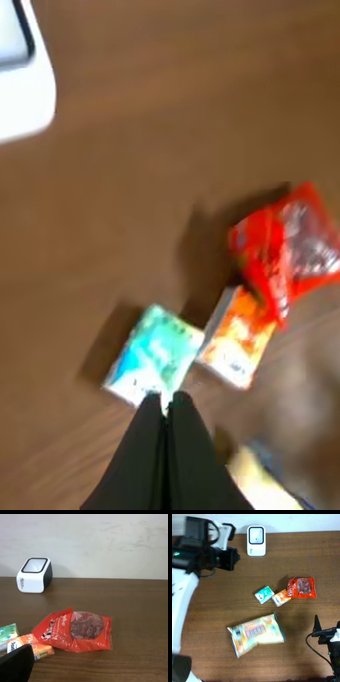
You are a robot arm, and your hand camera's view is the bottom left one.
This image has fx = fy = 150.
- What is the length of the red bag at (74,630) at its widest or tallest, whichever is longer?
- About 142mm.
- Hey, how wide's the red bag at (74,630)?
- About 85mm.
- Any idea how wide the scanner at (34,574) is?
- About 122mm.
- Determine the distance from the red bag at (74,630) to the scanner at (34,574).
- About 283mm.
